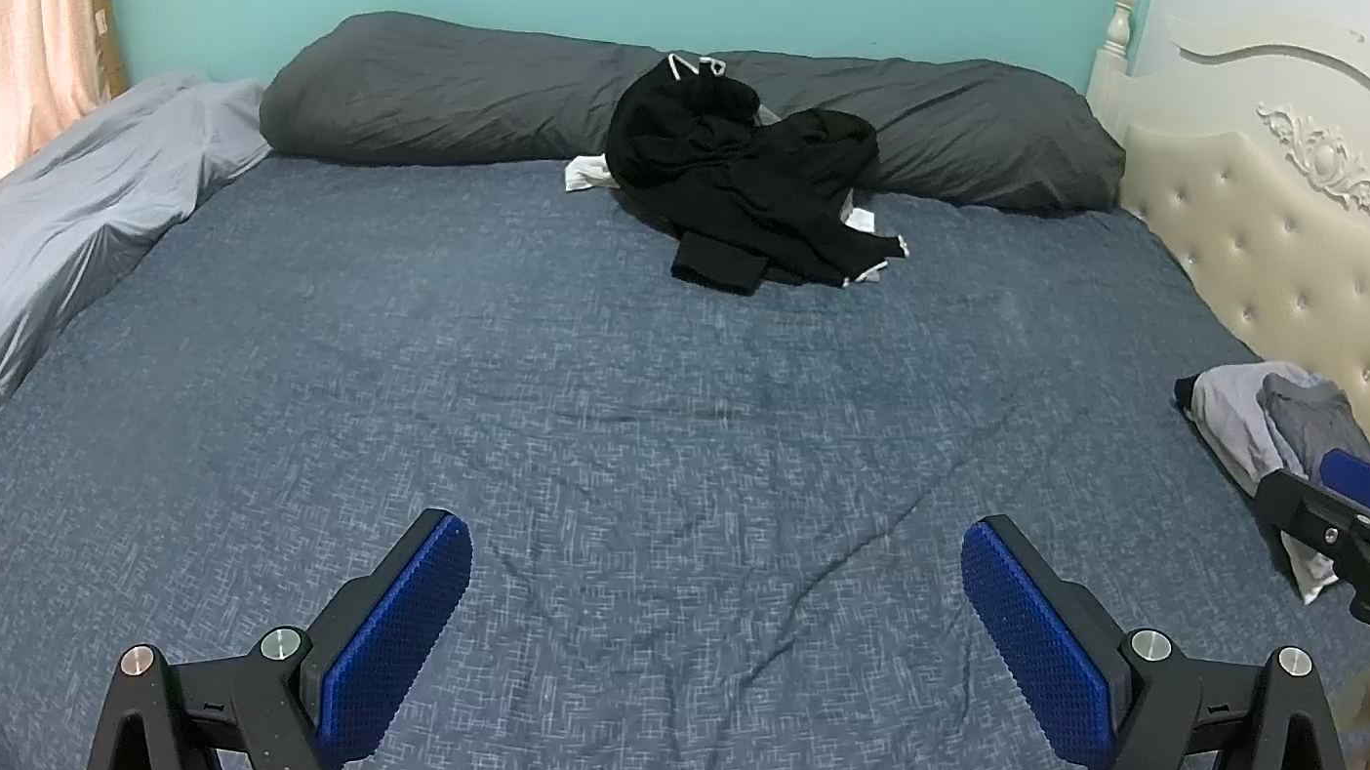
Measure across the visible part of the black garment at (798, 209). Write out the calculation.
Actual span ≈ 50.7 cm
Endpoints: (607, 132), (902, 252)
Span in the image = √((902 − 607)² + (252 − 132)²) = 318 px
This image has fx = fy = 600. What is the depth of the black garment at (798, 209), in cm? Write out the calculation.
Distance = focal length × actual span / span in the image = 600 × 50.7 / 318 = 95.7 cm
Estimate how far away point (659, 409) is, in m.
0.617
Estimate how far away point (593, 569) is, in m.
0.465
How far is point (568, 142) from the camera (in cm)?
100.9
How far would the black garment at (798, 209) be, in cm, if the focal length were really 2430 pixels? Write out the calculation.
Distance = focal length × actual span / span in the image = 2430 × 50.7 / 318 = 387.4 cm
